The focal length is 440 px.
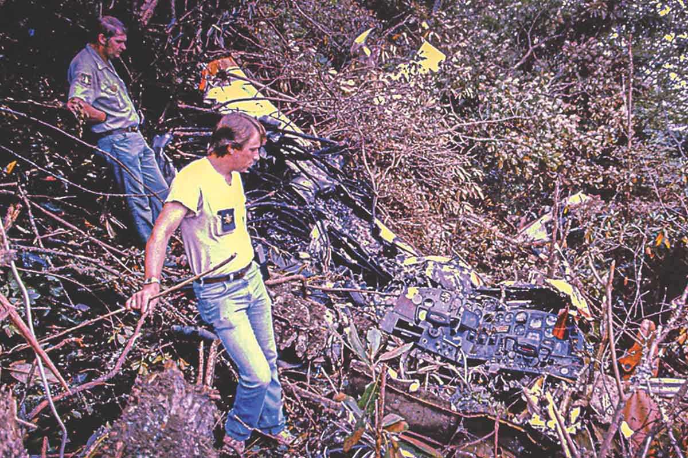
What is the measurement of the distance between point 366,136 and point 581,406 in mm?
3300

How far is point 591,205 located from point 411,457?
432cm

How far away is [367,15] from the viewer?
7184 millimetres

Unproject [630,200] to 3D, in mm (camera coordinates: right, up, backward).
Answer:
(3716, 371, -5754)

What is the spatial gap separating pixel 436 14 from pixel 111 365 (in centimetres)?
719

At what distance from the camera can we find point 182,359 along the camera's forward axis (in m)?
2.69

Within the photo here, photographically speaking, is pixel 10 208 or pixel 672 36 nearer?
pixel 10 208

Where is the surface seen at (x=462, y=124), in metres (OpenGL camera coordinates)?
(1.56, 1.37, -5.84)

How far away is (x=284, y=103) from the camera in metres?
4.81

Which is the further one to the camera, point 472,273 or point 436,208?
point 436,208

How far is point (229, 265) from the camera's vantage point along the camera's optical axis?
207 cm

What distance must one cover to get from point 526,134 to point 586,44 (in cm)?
244

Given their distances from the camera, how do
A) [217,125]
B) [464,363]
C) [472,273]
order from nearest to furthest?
[217,125]
[464,363]
[472,273]

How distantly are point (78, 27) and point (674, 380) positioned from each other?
4.69 m

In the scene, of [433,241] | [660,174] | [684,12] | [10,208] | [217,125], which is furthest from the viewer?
[684,12]

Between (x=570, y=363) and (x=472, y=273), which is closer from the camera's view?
(x=570, y=363)

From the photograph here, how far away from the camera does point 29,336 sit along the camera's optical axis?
2.88 feet

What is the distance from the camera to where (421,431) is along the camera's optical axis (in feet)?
7.86

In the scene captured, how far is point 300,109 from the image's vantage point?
4.68m

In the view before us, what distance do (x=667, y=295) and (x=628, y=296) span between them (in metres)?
0.55

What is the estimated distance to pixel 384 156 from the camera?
5.15 meters

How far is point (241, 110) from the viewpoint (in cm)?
397

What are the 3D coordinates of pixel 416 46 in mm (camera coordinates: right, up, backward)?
(1205, 3029, -7383)
